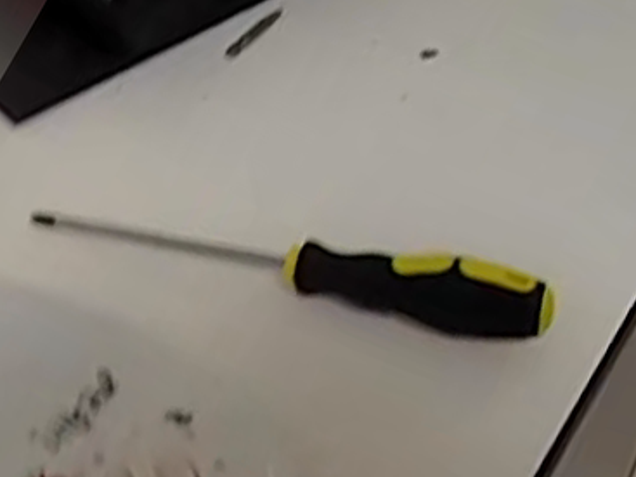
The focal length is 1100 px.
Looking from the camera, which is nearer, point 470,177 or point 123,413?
point 123,413

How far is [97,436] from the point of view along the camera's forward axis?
14.00 inches

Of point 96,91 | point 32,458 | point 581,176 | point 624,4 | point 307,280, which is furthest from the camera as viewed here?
point 581,176

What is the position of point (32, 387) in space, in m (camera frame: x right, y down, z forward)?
(-0.097, 0.050, 0.369)

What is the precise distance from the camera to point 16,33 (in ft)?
1.89

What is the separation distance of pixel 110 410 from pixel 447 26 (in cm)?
42.2

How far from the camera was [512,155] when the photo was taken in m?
0.78

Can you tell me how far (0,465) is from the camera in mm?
348

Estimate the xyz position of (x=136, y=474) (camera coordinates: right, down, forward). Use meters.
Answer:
(-0.056, 0.073, 0.339)

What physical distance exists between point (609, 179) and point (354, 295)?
0.39m

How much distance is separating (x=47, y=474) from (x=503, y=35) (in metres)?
0.47

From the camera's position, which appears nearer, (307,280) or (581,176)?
(307,280)

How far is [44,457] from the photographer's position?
351 mm

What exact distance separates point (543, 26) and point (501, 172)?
12.4 cm

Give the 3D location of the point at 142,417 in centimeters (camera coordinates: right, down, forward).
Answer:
(-5.8, 5.9, 36.3)

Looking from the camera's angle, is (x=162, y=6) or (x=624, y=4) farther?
(x=624, y=4)

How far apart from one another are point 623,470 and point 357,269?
0.79m

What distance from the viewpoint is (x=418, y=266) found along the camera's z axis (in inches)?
17.33

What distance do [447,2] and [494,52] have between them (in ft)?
0.17

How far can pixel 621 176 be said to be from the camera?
78.0 cm

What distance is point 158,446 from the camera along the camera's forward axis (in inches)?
13.92

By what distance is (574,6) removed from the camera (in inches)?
27.17

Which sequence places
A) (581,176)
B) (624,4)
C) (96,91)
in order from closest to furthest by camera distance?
(96,91), (624,4), (581,176)
